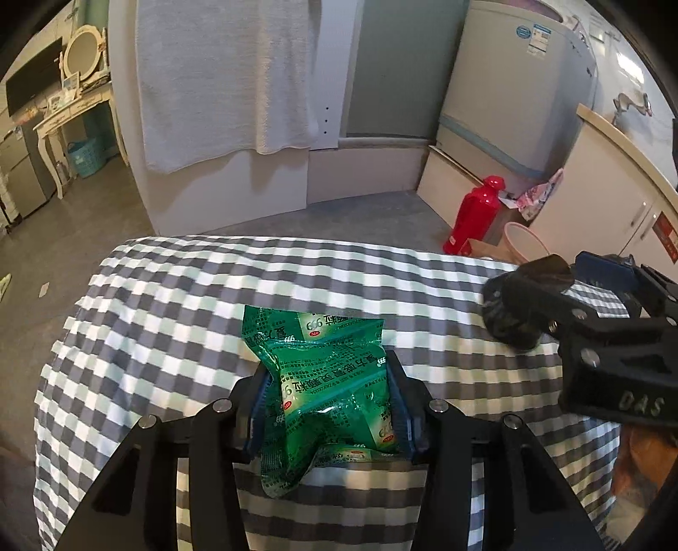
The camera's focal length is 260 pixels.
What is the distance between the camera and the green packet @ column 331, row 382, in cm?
9.5 cm
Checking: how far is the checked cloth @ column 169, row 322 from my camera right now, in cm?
12.5 cm
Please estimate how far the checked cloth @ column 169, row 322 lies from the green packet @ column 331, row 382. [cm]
9.6 cm
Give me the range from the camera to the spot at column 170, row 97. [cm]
44.4 cm
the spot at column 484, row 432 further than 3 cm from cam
yes
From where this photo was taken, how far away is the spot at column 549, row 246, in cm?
71.4 cm
